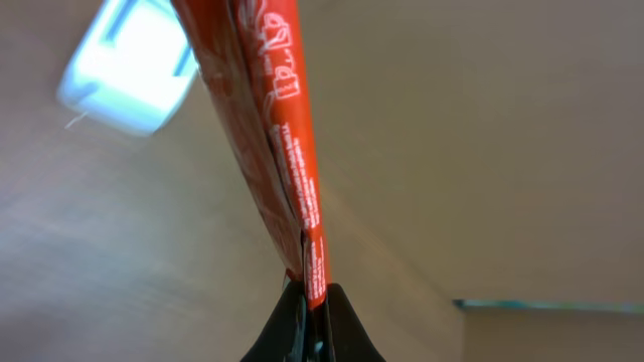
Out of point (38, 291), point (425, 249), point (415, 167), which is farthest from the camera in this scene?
point (425, 249)

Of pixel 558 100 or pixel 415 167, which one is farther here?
pixel 415 167

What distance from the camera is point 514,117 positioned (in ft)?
1.192

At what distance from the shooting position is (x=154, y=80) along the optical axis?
0.317 metres

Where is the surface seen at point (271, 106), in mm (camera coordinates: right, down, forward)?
(-10, -15, 67)

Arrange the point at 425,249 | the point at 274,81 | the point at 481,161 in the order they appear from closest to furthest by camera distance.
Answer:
the point at 274,81
the point at 481,161
the point at 425,249

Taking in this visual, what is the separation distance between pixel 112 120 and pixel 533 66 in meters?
0.432

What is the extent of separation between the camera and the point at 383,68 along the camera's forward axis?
376mm

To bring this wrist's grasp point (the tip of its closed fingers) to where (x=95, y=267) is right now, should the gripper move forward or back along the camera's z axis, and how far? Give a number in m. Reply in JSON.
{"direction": "forward", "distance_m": 0.205}

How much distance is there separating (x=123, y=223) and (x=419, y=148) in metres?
0.364

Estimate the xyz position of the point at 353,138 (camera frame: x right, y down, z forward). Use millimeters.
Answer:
(50, -60, 472)

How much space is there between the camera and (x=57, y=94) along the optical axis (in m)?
0.315

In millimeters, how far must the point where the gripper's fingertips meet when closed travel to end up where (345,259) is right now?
443

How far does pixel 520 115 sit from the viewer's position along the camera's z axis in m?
0.359

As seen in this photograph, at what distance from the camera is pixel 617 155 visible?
35.2cm

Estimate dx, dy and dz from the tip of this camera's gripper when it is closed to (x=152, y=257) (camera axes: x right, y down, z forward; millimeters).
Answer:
(-172, 46, 240)

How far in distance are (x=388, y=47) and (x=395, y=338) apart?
0.470 m

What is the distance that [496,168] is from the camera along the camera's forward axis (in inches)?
16.68

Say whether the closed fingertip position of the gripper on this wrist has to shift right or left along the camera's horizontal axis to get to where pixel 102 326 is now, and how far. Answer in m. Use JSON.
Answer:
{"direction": "left", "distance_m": 0.196}

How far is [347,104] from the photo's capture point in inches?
17.00

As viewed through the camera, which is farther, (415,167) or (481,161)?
(415,167)

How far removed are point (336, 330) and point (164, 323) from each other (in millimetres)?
327

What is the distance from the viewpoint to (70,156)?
0.309 meters

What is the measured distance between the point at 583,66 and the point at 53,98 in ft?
1.652

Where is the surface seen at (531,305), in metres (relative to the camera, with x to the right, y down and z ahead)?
(0.422, 0.249, 0.642)

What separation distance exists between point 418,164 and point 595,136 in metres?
0.197

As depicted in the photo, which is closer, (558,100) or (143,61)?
(143,61)
